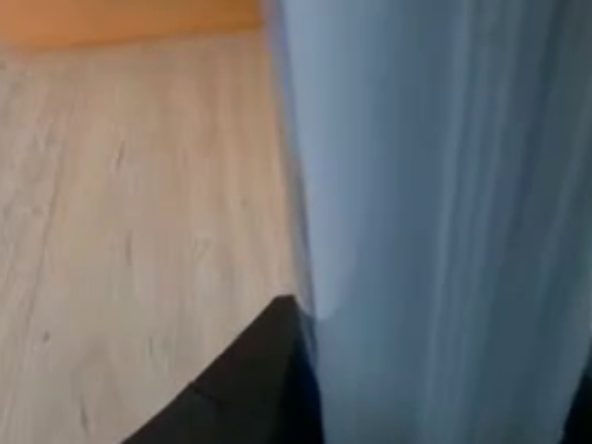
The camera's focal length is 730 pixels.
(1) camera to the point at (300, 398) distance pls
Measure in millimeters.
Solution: about 79mm
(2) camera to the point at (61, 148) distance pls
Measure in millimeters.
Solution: about 122mm
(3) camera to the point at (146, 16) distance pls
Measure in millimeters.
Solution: about 137mm
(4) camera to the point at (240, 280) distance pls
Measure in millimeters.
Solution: about 105mm
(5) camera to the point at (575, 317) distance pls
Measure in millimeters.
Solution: about 60mm
